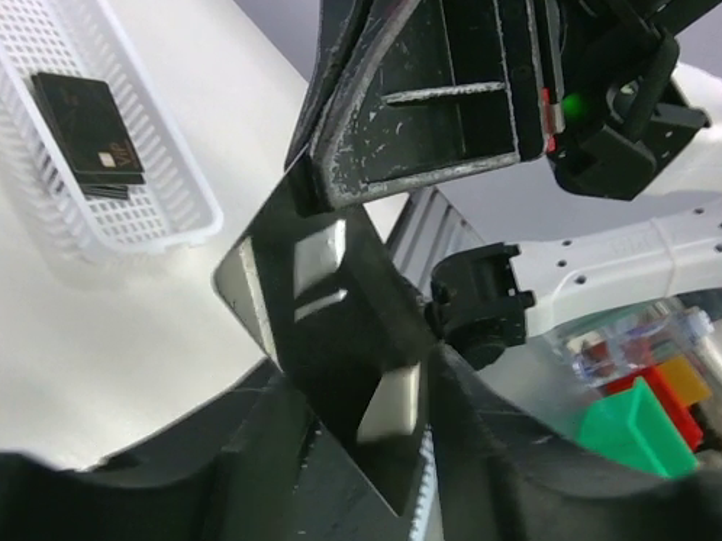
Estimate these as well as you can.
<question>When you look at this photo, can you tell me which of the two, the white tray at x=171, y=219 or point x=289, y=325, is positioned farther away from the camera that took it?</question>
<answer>the white tray at x=171, y=219</answer>
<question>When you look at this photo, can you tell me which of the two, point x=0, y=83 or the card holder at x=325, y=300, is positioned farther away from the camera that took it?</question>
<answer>point x=0, y=83</answer>
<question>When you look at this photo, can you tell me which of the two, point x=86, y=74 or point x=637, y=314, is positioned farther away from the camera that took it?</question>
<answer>point x=637, y=314</answer>
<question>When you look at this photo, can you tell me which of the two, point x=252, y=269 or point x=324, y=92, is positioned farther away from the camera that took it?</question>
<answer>point x=324, y=92</answer>
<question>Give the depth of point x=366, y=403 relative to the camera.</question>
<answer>13.4 cm</answer>
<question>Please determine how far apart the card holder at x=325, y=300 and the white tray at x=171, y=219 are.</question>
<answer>34.4 cm</answer>
